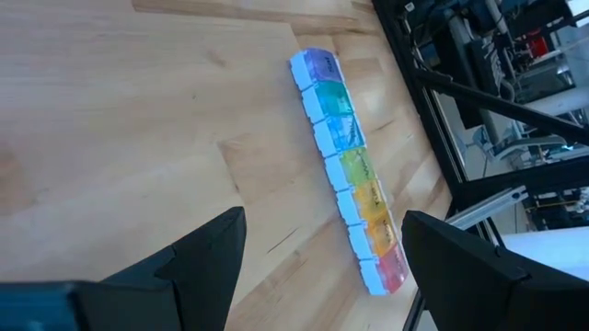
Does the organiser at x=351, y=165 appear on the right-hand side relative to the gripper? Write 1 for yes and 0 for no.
1
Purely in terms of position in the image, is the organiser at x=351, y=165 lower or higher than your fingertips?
higher
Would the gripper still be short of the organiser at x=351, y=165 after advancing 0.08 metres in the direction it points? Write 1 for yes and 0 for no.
1
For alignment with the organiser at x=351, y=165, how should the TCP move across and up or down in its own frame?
0.036 metres to the right, 0.031 metres down
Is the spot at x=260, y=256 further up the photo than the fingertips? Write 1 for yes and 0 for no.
0
